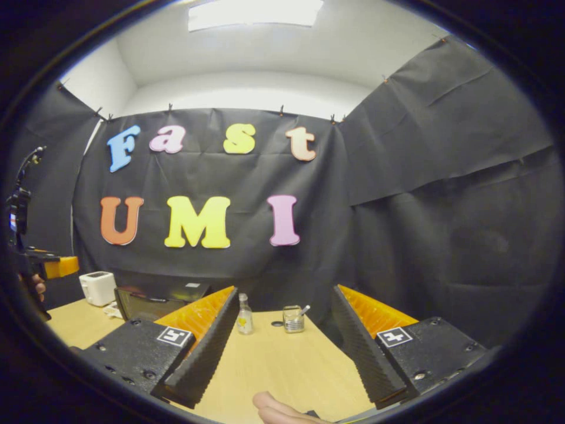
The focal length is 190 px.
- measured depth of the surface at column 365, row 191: 964 mm
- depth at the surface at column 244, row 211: 981 mm
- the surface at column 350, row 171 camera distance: 1111 mm
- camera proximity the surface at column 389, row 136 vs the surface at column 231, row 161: The surface at column 389, row 136
